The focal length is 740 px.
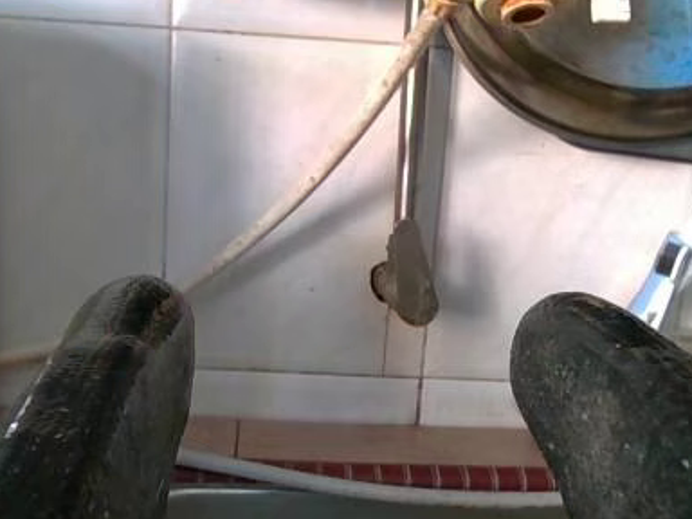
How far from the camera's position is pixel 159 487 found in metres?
0.08

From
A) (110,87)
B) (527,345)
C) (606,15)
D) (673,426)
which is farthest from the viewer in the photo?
(110,87)

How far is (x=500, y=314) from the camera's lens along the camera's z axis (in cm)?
54.4

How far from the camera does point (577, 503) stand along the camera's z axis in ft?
0.29

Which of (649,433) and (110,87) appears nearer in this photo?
(649,433)

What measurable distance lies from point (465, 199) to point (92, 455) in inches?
18.85

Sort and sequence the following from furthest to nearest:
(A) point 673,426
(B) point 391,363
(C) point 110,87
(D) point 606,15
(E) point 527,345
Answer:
1. (B) point 391,363
2. (C) point 110,87
3. (D) point 606,15
4. (E) point 527,345
5. (A) point 673,426

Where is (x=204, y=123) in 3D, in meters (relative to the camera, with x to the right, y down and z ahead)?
(-0.097, -0.093, 0.492)

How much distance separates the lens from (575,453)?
89mm

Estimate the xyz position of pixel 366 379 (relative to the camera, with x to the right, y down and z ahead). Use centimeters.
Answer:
(1.5, 8.9, 54.1)

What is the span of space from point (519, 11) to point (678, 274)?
8.89 inches

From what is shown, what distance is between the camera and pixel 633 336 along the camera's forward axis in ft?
0.28

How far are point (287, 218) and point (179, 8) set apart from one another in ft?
0.52

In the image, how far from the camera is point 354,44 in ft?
1.61

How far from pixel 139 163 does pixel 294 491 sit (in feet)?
0.79

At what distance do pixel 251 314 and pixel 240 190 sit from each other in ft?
0.29

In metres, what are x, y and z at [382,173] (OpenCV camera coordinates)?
(0.025, -0.060, 0.512)

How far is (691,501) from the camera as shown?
0.214 ft

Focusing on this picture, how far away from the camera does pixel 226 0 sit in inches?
18.85

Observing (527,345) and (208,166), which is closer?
(527,345)

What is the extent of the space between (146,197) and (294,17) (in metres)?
0.16

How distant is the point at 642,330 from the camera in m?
0.09
